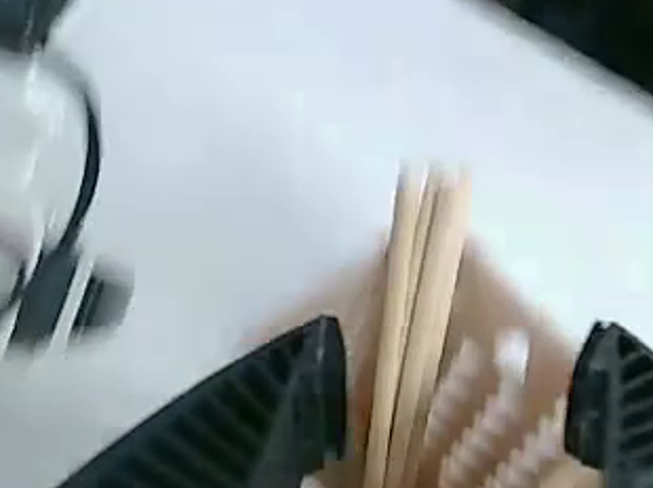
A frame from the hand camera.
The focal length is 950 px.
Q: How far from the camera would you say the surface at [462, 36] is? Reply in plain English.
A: From the viewpoint of this photo, the surface at [462, 36] is 0.476 metres away.
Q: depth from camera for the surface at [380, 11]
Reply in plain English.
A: From the viewpoint of this photo, the surface at [380, 11] is 0.481 metres away.
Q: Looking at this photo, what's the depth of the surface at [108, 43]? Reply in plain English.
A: As far as I can tell, the surface at [108, 43] is 0.456 metres from the camera.
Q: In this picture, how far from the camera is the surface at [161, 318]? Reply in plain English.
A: The range from the camera to the surface at [161, 318] is 0.388 metres.
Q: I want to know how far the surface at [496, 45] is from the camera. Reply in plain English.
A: The surface at [496, 45] sits 0.476 metres from the camera.
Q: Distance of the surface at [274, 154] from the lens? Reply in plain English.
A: The surface at [274, 154] sits 0.431 metres from the camera.
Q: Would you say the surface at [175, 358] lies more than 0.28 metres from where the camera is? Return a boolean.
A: true
